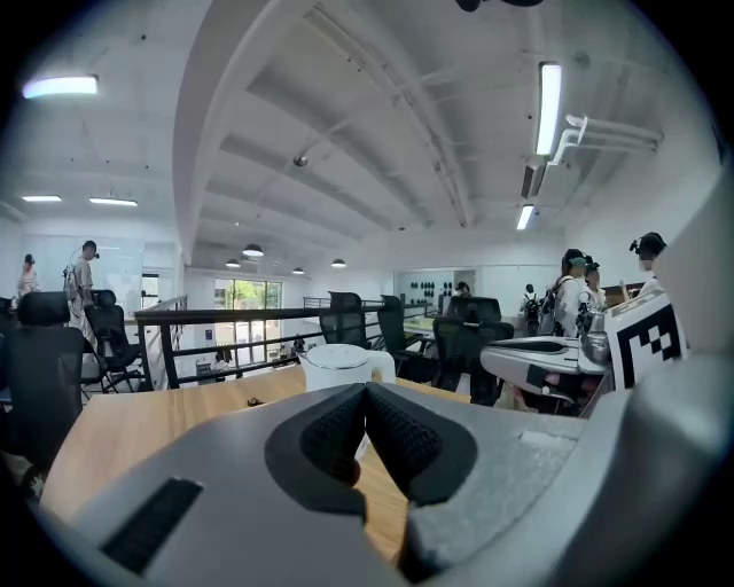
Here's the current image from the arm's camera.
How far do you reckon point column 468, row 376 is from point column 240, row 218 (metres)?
6.444 metres

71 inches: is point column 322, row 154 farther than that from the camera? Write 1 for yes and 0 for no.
1

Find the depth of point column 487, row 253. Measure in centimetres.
445.7 centimetres

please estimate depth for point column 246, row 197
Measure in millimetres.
3509 millimetres

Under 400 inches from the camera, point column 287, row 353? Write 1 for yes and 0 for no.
1

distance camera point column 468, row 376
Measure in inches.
39.8 inches

